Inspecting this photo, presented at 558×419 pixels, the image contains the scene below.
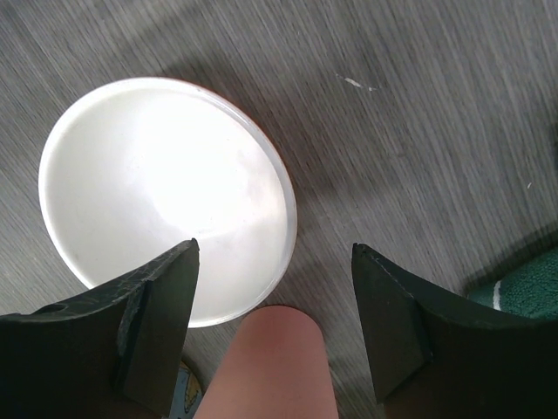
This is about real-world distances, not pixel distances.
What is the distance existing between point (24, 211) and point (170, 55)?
14.4 centimetres

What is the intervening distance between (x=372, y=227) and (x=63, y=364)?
171 millimetres

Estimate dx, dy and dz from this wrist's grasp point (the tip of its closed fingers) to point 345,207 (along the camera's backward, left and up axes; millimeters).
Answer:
(-50, -41, 19)

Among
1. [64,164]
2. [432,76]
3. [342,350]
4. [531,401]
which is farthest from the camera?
[342,350]

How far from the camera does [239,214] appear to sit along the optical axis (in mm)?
195

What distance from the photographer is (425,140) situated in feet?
0.596

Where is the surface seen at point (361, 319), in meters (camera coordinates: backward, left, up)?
(-0.132, -0.031, -0.043)

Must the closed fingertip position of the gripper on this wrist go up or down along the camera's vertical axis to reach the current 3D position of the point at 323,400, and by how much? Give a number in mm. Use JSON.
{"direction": "down", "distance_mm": 75}

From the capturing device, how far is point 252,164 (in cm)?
18.4

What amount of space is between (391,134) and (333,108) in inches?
1.35

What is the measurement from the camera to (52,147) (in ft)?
0.466

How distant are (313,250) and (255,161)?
0.067 meters

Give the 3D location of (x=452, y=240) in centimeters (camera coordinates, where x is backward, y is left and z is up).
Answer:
(-20.0, -10.1, -1.8)

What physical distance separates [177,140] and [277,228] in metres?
0.074

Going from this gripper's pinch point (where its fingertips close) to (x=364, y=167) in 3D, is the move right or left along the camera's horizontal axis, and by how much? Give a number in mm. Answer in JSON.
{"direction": "right", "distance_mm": 50}

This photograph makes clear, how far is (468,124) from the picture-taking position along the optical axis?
0.579 ft

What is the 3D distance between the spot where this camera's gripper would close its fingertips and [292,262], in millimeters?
68

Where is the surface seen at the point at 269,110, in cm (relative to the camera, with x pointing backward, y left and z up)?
(-18.4, 0.6, 5.3)

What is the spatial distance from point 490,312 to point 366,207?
127mm

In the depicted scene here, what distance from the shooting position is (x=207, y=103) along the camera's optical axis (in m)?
0.133

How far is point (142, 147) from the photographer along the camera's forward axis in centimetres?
17.6

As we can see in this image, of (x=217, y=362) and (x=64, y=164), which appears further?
(x=217, y=362)

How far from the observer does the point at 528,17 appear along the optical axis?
6.21 inches

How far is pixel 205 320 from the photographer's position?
0.168 m

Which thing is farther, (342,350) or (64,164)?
(342,350)

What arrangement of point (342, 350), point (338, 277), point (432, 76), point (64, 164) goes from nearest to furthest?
point (64, 164)
point (432, 76)
point (338, 277)
point (342, 350)

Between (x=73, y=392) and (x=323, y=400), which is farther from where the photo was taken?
(x=323, y=400)
